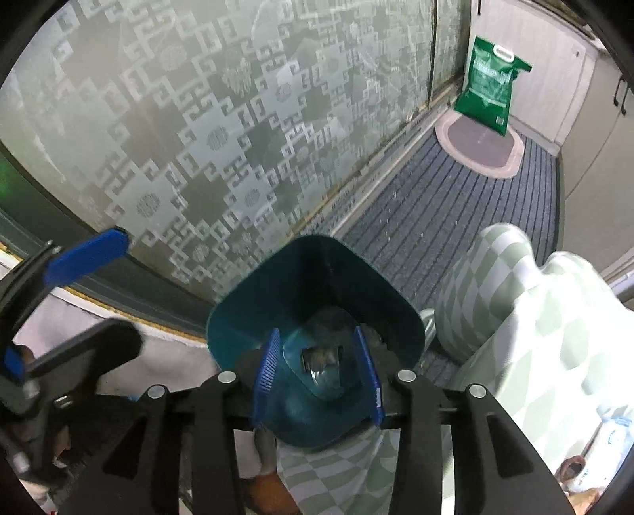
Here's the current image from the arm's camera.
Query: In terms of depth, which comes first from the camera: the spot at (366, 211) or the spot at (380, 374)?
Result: spot at (380, 374)
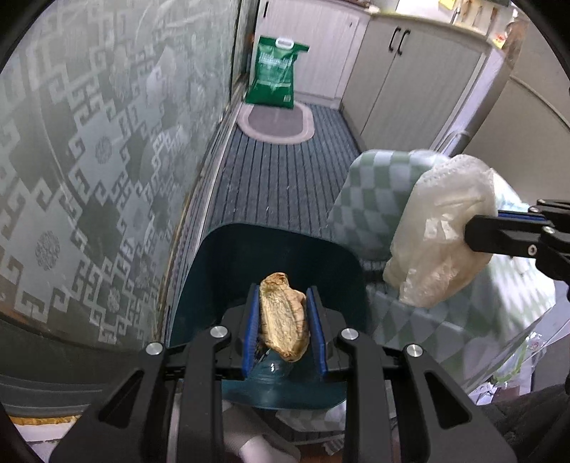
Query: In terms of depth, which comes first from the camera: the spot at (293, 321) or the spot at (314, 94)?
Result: spot at (293, 321)
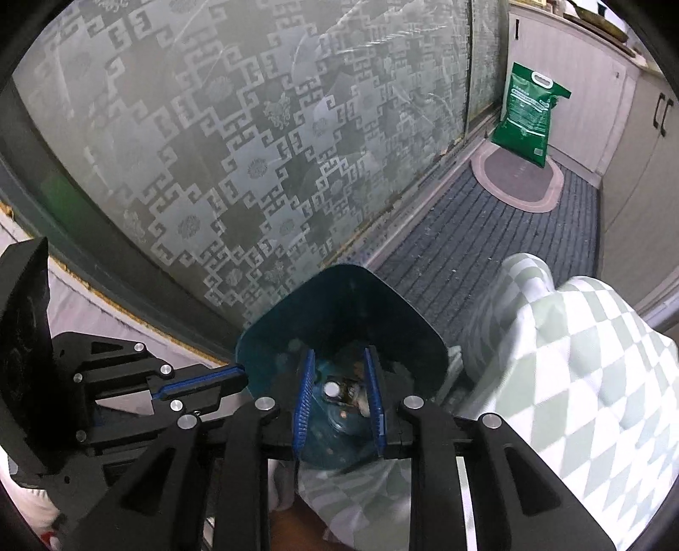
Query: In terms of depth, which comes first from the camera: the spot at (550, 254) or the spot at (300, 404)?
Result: spot at (300, 404)
